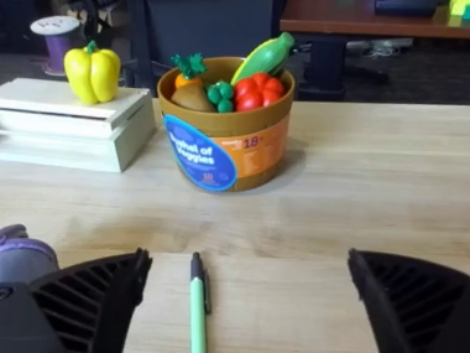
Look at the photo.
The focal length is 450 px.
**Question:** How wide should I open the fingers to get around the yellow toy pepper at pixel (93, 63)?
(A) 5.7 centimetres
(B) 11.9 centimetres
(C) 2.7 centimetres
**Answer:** (A)

